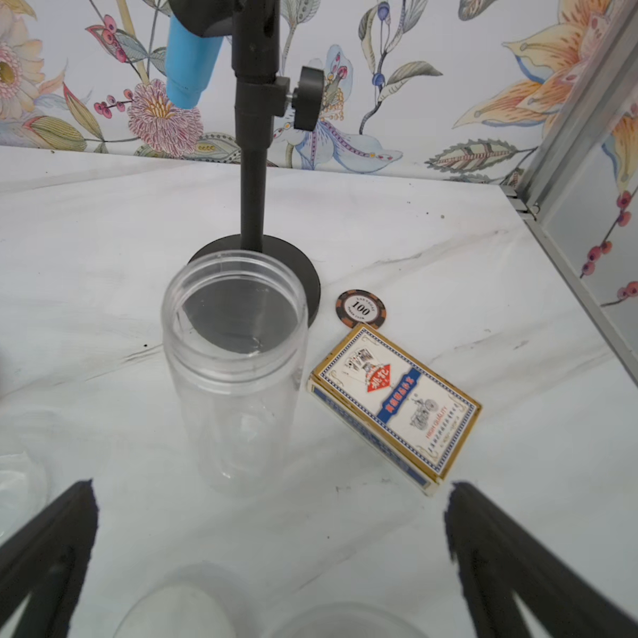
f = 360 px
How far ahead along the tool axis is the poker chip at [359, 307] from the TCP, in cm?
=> 19.1cm more.
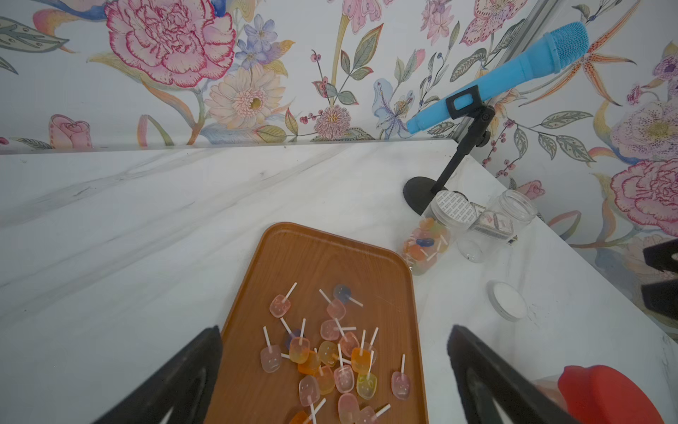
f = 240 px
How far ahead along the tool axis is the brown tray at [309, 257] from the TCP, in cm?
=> 20.6cm more.
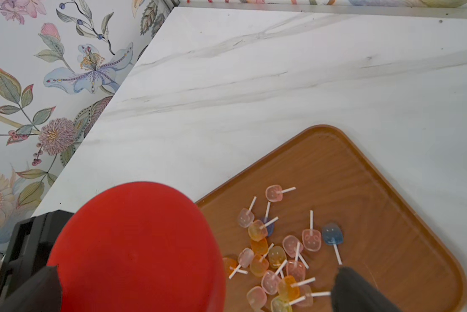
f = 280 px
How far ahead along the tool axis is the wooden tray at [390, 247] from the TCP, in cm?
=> 14.8cm more.
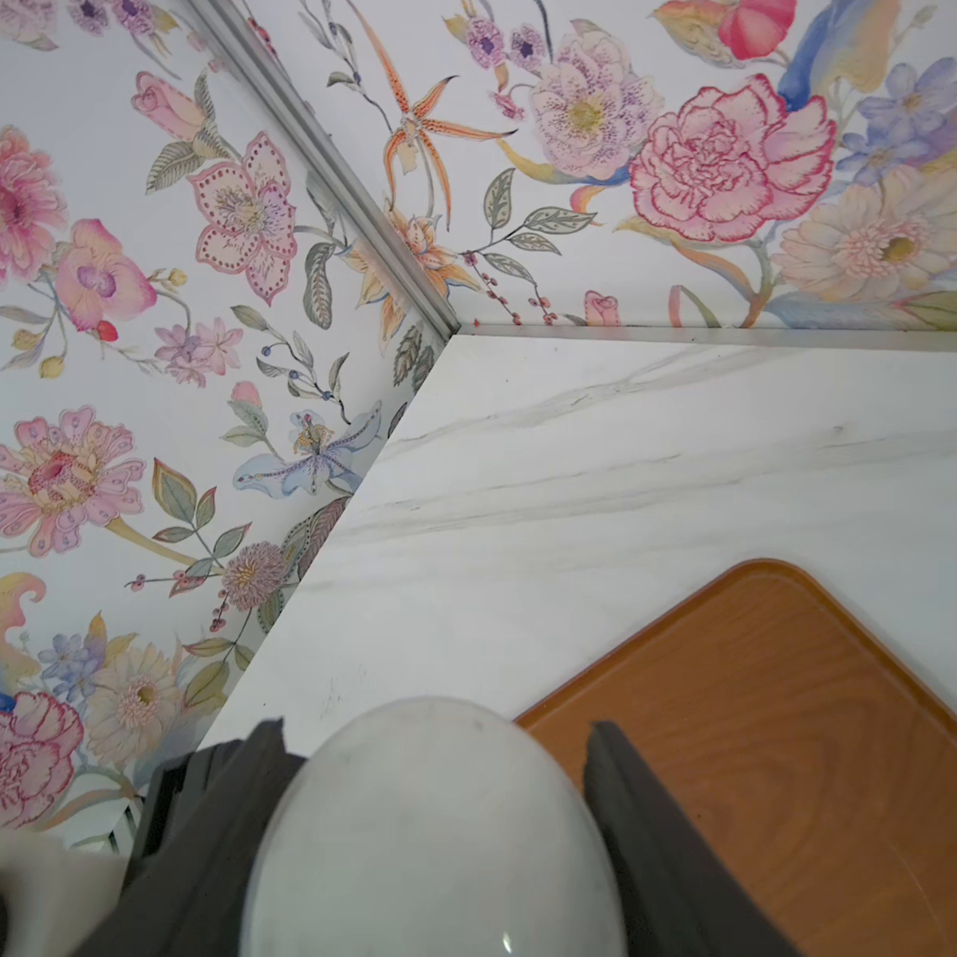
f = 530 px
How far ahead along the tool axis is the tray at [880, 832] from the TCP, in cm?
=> 11.6cm more.
